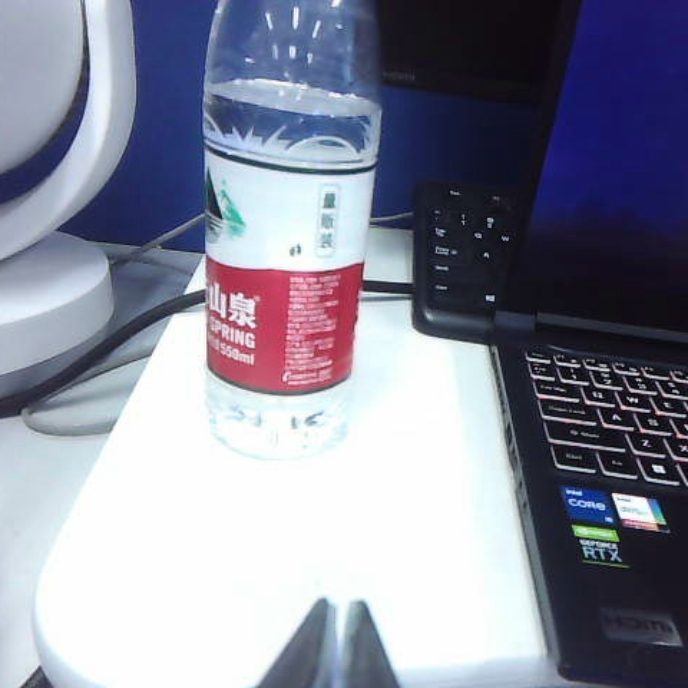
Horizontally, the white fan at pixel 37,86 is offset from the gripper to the left.
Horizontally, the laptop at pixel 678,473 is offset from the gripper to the right.
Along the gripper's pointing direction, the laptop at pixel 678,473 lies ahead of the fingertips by 16 cm.
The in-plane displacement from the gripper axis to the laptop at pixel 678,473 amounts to 13 cm right and 11 cm down.
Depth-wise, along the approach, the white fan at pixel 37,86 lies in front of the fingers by 29 cm.
